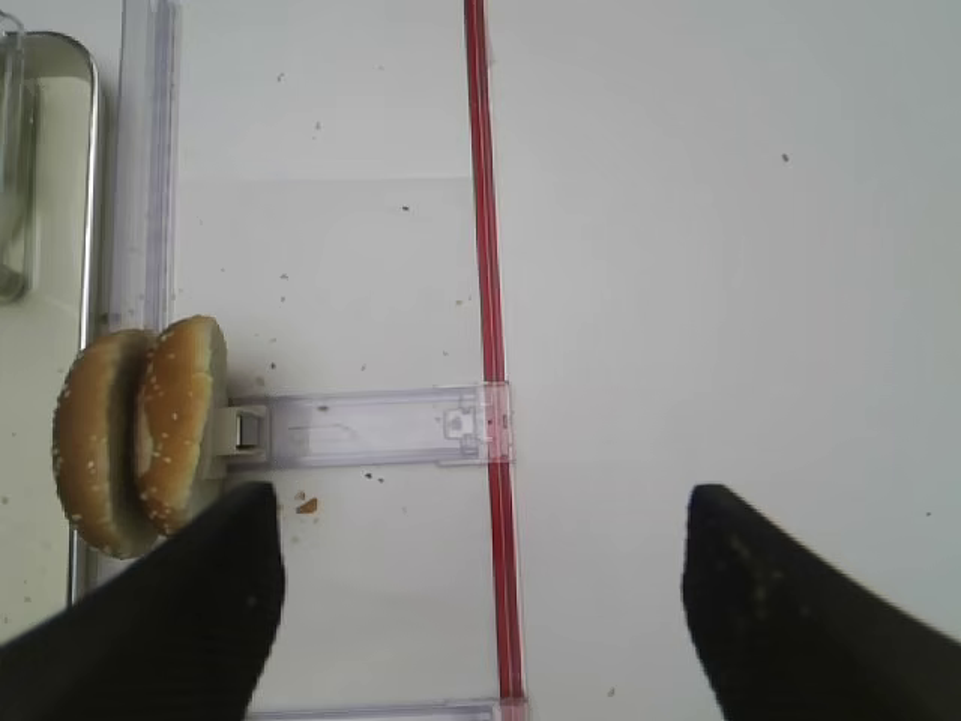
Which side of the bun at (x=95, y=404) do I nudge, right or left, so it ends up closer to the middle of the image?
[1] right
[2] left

2

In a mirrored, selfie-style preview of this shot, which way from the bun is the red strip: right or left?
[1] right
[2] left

2

